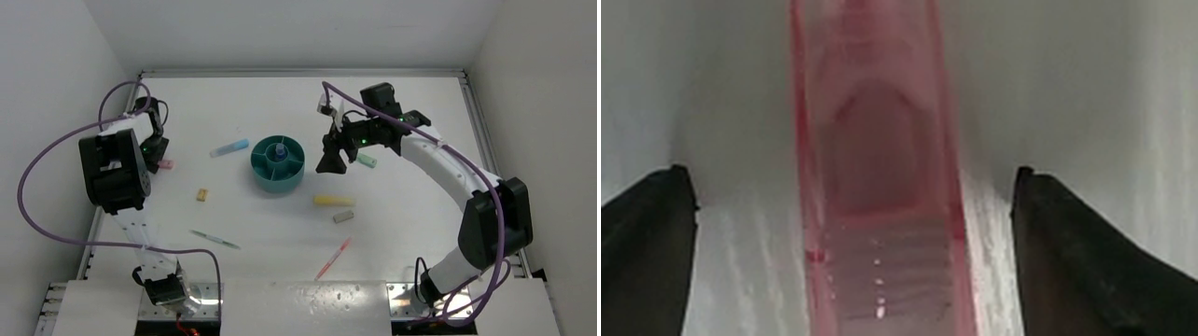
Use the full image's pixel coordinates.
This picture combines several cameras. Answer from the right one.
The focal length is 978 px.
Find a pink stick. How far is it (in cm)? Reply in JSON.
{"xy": [880, 220], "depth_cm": 14.2}
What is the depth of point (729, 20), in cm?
14.1
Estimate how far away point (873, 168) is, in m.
0.140
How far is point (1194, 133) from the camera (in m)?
0.150
